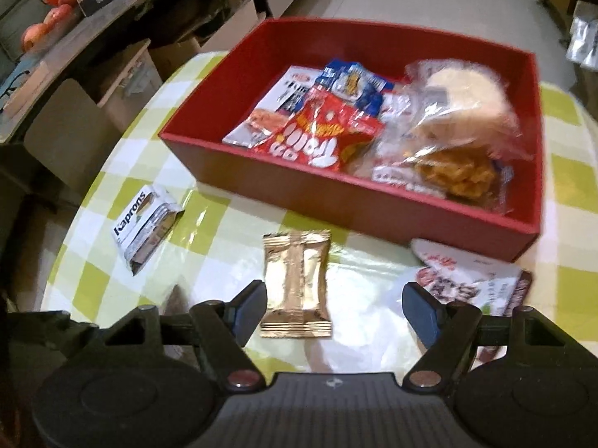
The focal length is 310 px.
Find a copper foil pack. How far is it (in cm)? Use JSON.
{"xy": [296, 284], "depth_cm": 21.3}
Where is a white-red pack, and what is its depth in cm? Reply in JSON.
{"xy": [471, 280], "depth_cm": 18.1}
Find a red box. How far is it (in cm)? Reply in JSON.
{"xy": [331, 193], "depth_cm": 18.9}
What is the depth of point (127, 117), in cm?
41.8
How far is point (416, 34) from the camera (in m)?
0.24
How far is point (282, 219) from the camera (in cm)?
24.6
